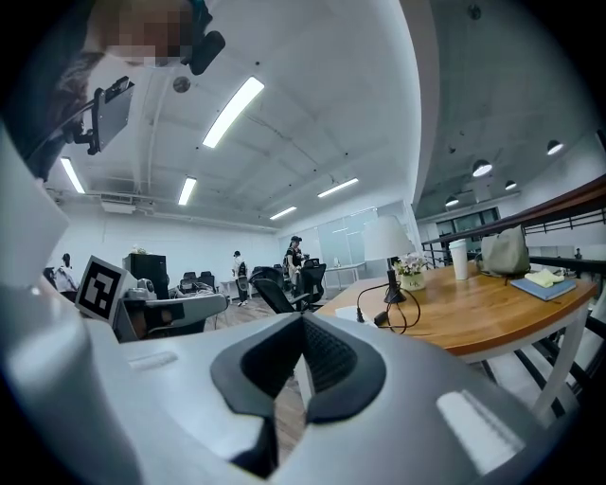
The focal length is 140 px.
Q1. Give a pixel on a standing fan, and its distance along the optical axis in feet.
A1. This image doesn't seem to have a standing fan in it.

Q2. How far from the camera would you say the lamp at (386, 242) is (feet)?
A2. The camera is 1.6ft from the lamp at (386, 242).

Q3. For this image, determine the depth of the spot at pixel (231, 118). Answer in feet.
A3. That's 4.3ft.

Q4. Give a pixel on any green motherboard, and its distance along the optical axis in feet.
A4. I'd need a view that shows the green motherboard, and this one doesn't.

